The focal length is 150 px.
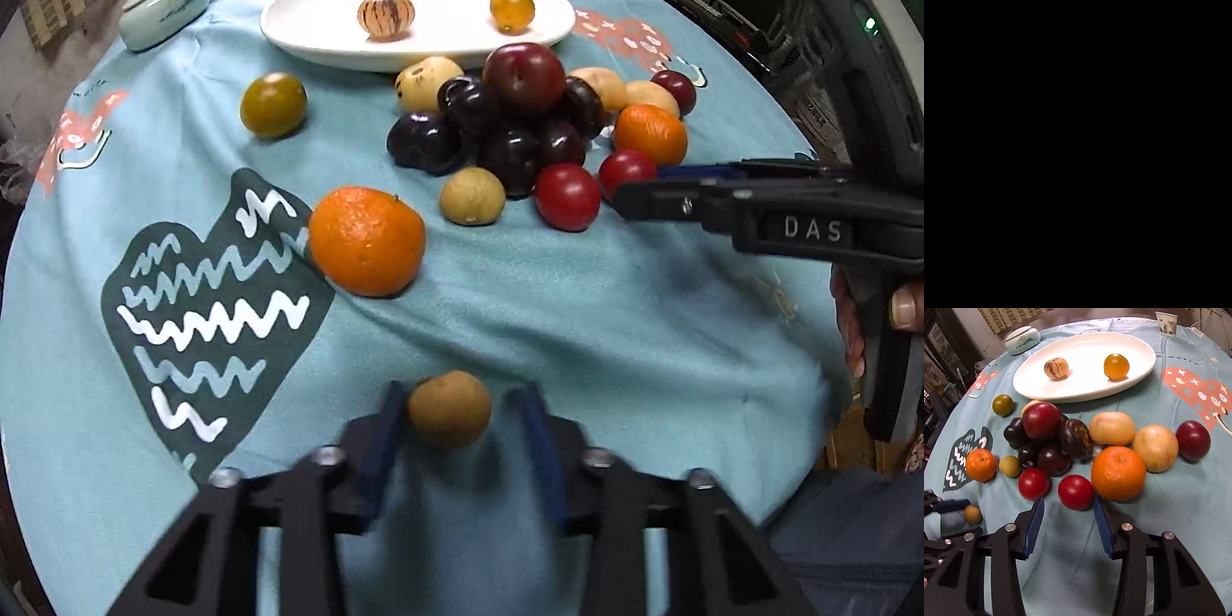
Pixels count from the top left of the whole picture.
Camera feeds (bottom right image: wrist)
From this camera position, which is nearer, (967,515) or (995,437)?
(967,515)

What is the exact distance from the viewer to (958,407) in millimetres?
326

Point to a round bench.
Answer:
(1189,521)

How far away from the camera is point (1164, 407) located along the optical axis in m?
0.15

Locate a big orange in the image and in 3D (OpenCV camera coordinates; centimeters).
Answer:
[1118,473], at (2.9, 0.8, 10.2)

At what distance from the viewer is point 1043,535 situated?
126 millimetres

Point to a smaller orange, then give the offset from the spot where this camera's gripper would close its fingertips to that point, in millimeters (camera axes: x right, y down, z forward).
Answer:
(981, 464), offset (-113, -33, 23)

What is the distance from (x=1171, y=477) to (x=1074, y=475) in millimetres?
95

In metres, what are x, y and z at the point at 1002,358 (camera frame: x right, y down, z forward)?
(-0.284, -0.404, 0.402)

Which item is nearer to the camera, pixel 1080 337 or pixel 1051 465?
pixel 1051 465

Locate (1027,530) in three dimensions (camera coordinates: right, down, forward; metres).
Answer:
(-0.029, 0.040, 0.074)

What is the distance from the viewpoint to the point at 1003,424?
216 millimetres

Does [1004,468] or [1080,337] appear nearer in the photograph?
[1004,468]

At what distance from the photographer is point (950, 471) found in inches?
7.64

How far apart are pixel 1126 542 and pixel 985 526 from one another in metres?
0.17

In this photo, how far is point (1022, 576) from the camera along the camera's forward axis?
0.11 meters

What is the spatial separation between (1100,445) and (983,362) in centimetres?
126.9

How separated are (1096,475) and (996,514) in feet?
0.42

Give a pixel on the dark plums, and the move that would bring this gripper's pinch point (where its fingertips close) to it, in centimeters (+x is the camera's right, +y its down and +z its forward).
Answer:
[1054, 460], offset (-1.6, -3.9, 0.8)

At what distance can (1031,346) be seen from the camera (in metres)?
0.37

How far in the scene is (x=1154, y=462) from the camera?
0.11 metres
